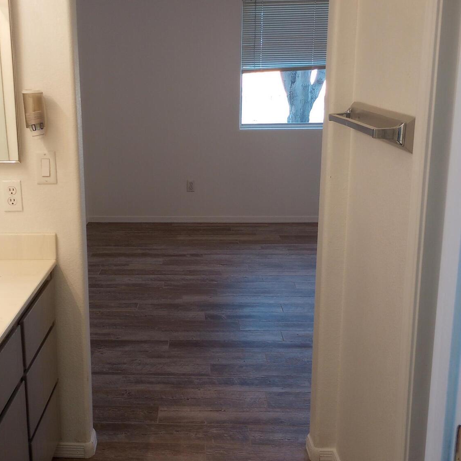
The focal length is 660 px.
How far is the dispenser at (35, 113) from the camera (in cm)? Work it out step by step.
Opposite edges: (32, 91), (36, 136)
True size ≈ 15.3 cm
Size in the image = √((36 - 32)² + (136 - 91)²) = 45 px
Distance from the camera = focal length × true size / size in the image = 660 × 15.3 / 45 = 224.4 cm
